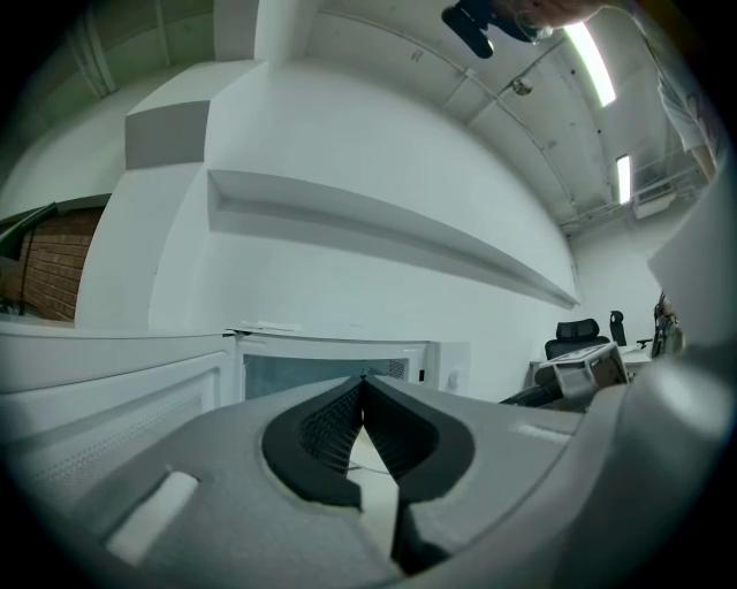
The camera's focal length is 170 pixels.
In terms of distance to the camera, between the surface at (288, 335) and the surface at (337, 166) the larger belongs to the surface at (337, 166).
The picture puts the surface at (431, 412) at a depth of 63 millimetres.
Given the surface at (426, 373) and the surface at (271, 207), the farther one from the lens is the surface at (271, 207).
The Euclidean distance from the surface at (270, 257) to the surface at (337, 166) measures 415 millimetres.
